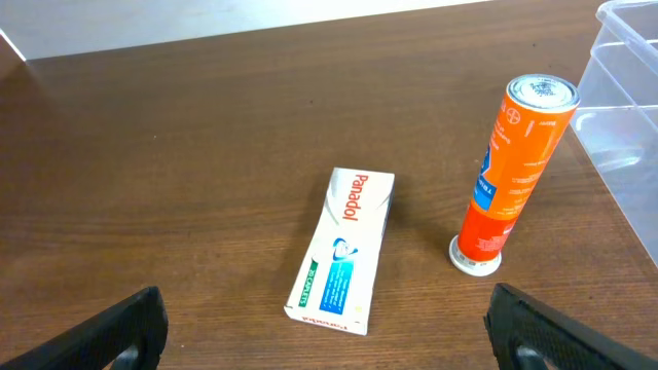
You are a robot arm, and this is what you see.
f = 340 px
Operator: If I pad the canvas so the white cap at [478, 268] ends up centred, which side needs no padding, left or right?
Robot: Left
Operator: A card covers exactly one half of the image, right or left. Which half must it be if the white cap at [478, 268] is showing?
Robot: Left
